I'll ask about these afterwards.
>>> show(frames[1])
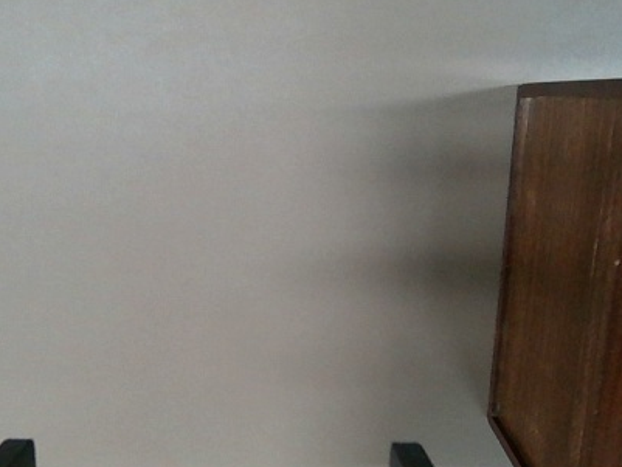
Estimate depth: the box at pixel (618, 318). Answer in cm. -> 41.1
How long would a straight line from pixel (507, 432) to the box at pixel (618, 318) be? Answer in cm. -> 24.5
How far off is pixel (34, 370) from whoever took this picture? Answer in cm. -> 64.0
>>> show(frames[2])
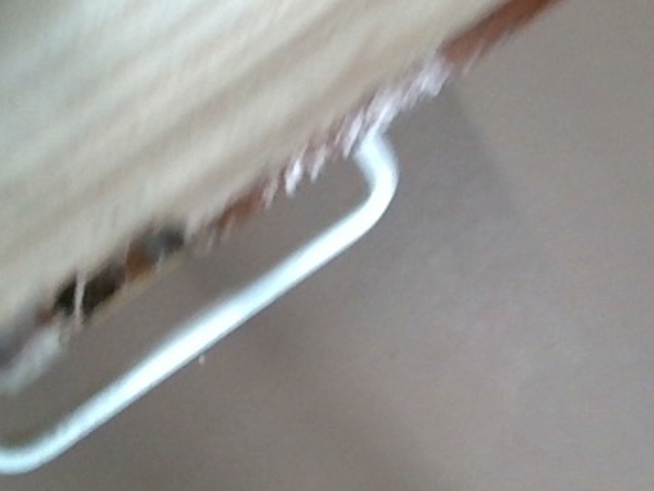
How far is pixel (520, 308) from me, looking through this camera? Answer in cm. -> 42.0
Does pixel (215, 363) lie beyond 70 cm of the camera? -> no
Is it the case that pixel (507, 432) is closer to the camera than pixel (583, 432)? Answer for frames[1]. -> no
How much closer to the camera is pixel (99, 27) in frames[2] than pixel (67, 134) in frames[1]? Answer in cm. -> 34.0
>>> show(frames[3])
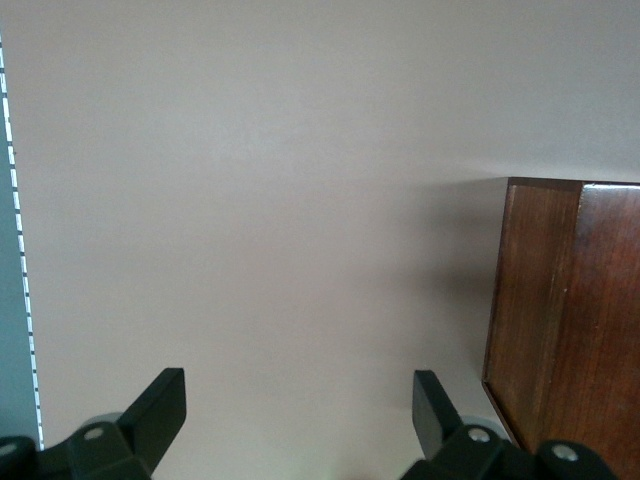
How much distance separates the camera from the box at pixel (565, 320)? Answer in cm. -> 40.9
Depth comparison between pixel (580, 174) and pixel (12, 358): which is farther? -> pixel (12, 358)
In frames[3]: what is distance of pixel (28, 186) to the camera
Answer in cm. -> 68.2
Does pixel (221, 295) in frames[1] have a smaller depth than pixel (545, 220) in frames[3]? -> no
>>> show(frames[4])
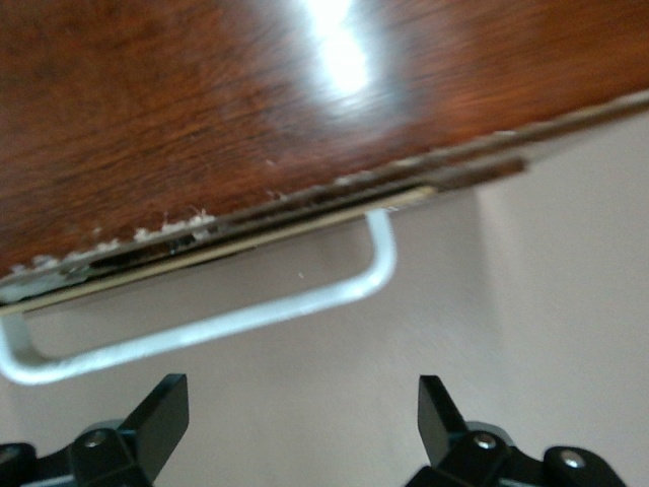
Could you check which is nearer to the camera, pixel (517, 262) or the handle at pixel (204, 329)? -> handle at pixel (204, 329)
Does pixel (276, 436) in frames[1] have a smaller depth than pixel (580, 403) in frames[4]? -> no
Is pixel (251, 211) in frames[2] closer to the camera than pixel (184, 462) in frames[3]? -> yes
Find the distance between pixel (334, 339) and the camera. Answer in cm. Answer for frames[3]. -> 67.0
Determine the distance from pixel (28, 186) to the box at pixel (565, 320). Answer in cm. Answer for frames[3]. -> 84.8
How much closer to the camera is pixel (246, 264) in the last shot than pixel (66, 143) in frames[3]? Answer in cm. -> 35.0
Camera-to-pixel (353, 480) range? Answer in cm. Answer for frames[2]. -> 42.6
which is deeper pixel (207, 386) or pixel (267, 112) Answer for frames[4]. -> pixel (207, 386)
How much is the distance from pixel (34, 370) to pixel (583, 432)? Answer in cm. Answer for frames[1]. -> 53.9
